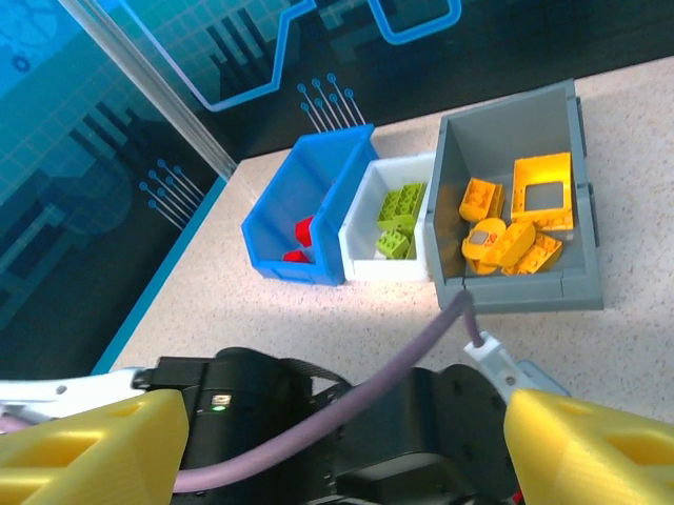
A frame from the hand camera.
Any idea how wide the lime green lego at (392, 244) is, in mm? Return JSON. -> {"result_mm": 42}
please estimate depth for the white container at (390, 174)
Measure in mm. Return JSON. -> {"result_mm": 613}
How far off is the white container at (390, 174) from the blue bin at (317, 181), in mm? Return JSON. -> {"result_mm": 167}
